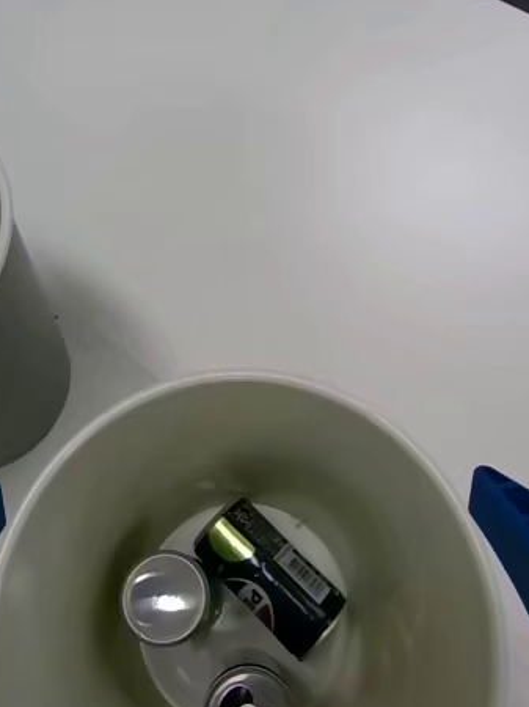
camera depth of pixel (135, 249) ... 22.7 in
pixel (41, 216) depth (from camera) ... 23.2 in
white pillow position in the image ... Not found
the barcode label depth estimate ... 17.0 in
